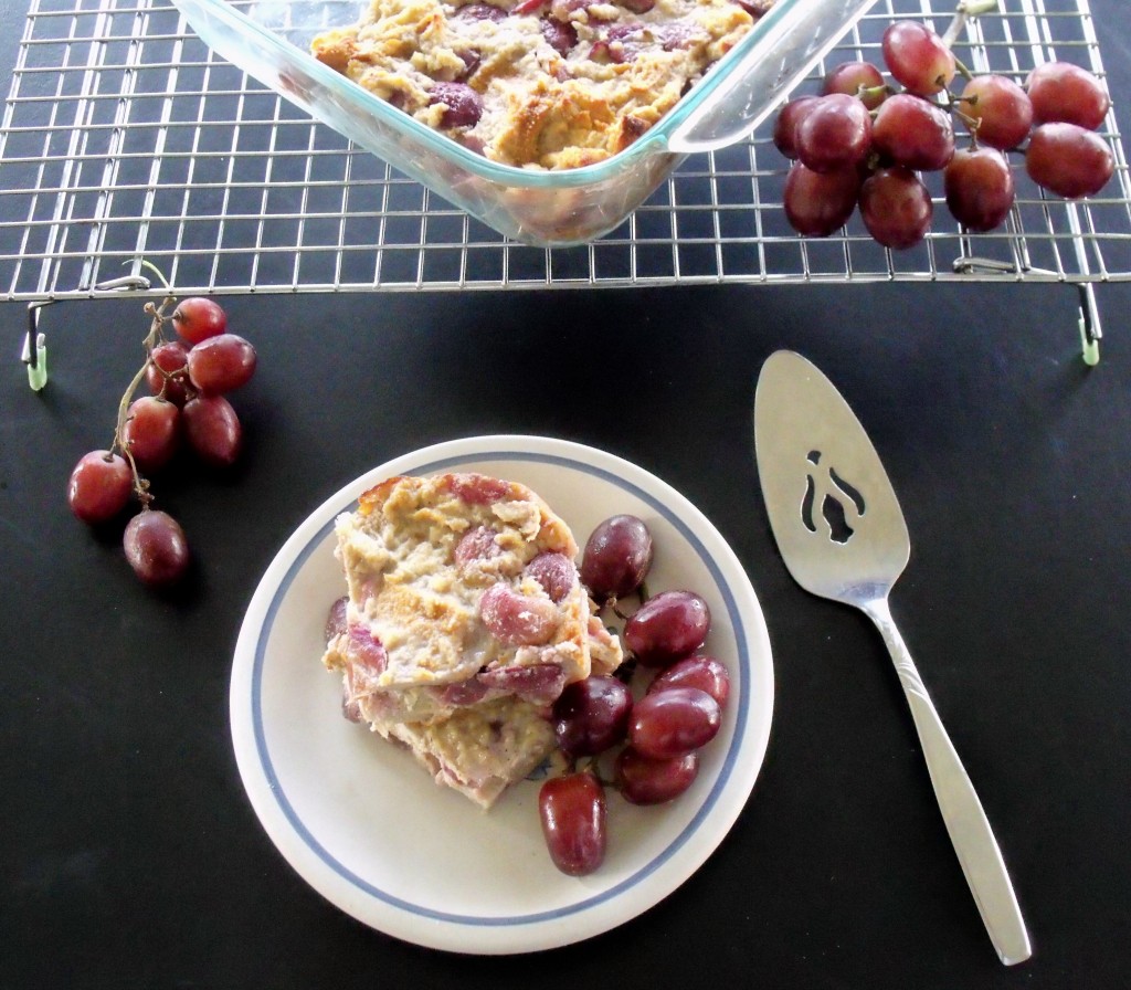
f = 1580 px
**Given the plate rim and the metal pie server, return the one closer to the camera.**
plate rim

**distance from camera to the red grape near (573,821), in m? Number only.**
0.502

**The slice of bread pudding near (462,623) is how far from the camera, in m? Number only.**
0.507

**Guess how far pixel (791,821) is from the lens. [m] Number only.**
0.545

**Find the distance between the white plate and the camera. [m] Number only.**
0.524

